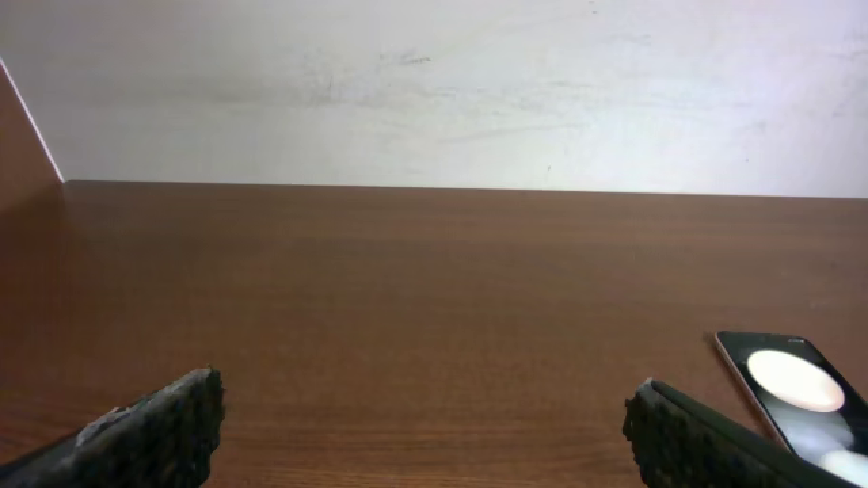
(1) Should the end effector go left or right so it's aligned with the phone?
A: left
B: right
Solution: B: right
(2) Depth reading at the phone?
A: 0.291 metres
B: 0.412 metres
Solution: A: 0.291 metres
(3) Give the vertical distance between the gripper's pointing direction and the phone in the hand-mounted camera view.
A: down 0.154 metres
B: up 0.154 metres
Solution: A: down 0.154 metres
